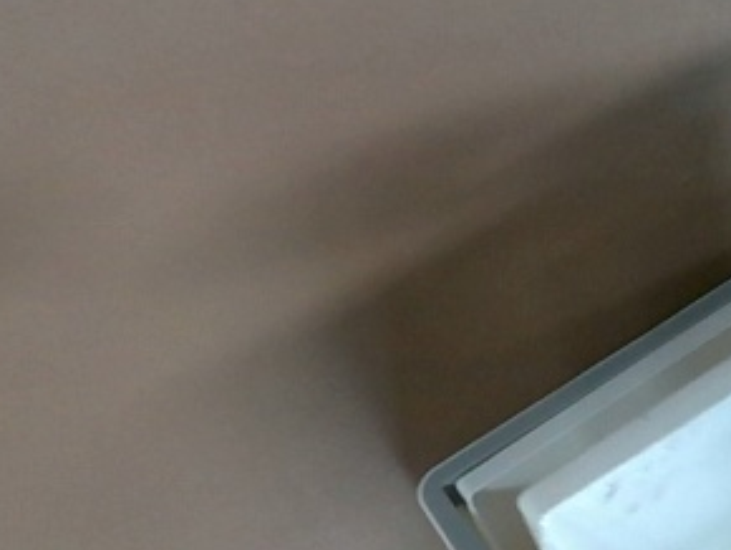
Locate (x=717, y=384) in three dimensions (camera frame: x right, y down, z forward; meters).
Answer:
(0.118, 0.037, 0.342)

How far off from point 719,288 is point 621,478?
0.185m

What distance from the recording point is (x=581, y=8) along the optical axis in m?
0.383

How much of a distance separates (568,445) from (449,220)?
0.137 metres

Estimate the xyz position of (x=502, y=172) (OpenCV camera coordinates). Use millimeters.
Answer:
(55, -41, 407)

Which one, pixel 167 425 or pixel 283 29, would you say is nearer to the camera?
pixel 283 29

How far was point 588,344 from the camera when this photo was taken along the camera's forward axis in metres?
0.481

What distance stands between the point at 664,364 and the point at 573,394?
44mm

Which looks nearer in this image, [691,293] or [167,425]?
[167,425]

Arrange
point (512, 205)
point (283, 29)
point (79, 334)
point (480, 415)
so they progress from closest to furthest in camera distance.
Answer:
point (283, 29)
point (79, 334)
point (512, 205)
point (480, 415)

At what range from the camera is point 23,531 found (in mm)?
395

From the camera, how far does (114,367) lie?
374mm

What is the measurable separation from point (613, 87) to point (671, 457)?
151 millimetres

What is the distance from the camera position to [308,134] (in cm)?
36.0

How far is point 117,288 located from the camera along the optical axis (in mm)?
357

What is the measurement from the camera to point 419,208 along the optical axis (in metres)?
0.398

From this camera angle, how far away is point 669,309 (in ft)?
1.615

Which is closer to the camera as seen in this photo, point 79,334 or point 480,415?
point 79,334

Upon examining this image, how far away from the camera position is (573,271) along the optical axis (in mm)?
452

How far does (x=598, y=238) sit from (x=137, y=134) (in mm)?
217

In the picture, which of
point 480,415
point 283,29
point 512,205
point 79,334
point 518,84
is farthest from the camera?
point 480,415

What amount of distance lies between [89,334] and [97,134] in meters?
0.080

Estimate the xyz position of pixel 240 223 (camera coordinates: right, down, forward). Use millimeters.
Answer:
(-48, -19, 366)
